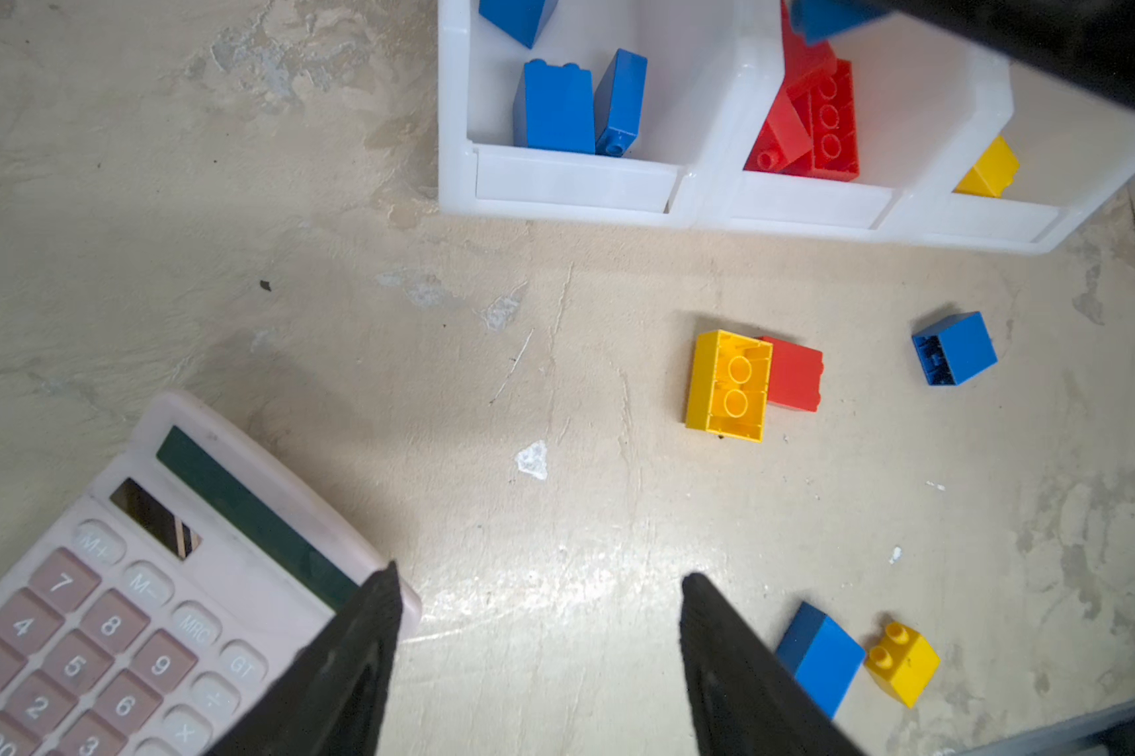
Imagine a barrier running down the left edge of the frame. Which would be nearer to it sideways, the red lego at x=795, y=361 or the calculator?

the calculator

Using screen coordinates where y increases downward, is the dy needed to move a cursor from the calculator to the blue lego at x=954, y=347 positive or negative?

negative

